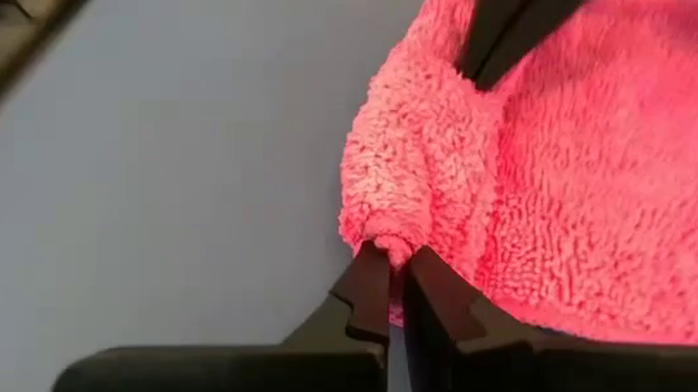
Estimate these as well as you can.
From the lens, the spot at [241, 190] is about 0.139 m away.
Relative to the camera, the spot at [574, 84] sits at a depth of 0.149 m.
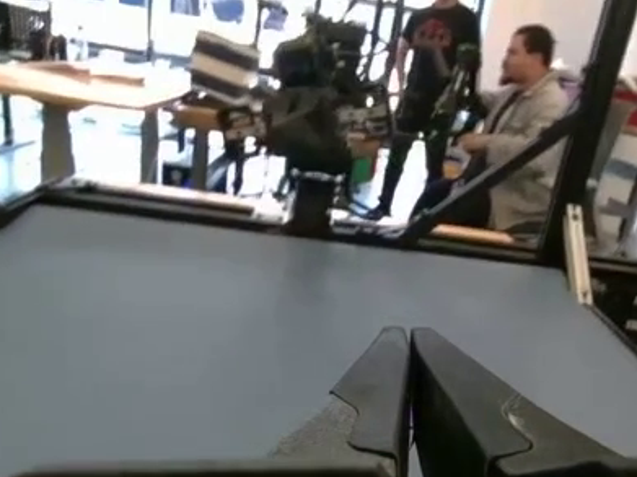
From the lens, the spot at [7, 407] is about 0.362 m away.
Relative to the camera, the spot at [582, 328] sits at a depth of 0.616 m.
